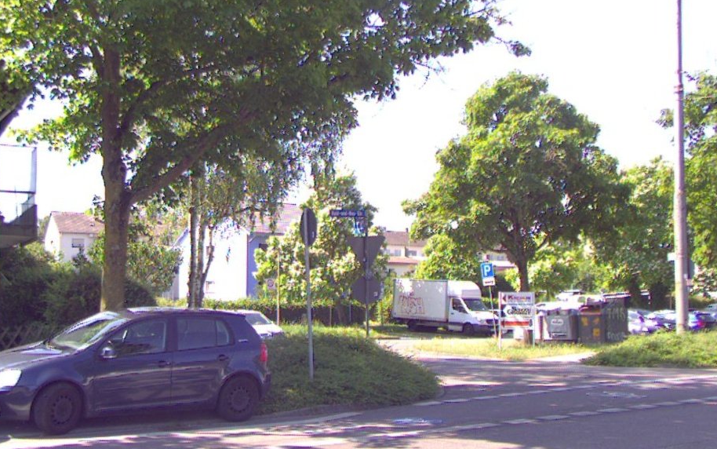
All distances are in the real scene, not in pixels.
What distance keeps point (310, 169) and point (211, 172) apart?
3.98 meters

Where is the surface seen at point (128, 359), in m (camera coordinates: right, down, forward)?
(-2.88, 1.63, 9.33)

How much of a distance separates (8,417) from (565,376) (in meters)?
11.3

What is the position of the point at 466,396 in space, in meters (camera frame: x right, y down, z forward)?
(1.69, 2.68, 12.90)

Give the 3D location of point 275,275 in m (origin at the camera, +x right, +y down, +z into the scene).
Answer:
(-4.97, 2.94, 45.91)

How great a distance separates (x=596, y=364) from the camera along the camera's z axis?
770 inches

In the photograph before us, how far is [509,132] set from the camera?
28.1 m

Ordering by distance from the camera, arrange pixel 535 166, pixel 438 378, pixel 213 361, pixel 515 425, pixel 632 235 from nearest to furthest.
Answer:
1. pixel 515 425
2. pixel 213 361
3. pixel 438 378
4. pixel 535 166
5. pixel 632 235

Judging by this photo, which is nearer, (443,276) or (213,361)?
(213,361)

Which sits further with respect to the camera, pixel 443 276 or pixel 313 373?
pixel 443 276

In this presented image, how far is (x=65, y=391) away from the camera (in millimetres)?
8901

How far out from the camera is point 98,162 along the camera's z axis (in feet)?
41.7

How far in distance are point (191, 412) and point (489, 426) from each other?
3908 mm

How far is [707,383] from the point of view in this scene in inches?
586

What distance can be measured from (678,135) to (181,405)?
22.1m

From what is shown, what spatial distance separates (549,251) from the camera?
59.9 m

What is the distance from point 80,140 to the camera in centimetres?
1548

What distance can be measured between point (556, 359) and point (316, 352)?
987 cm

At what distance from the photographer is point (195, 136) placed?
12890mm

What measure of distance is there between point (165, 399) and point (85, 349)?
1.28 metres

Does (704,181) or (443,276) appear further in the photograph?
(443,276)

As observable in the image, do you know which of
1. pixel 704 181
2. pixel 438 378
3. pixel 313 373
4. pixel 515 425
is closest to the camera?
pixel 515 425

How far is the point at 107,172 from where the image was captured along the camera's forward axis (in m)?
12.7
